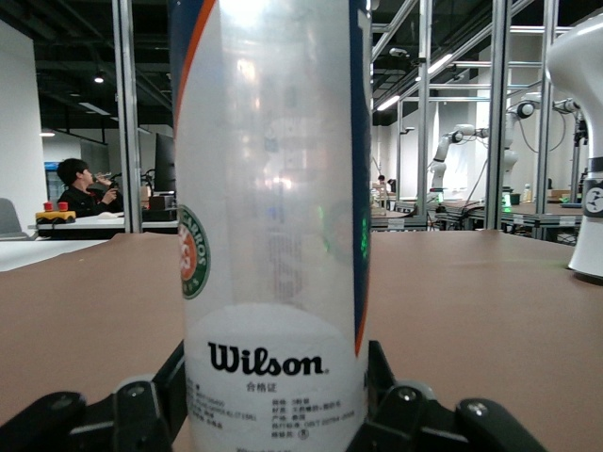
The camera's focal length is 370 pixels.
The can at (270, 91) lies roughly 0.118 metres from the fingertips.
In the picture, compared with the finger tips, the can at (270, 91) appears higher.
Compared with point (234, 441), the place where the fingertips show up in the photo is higher.
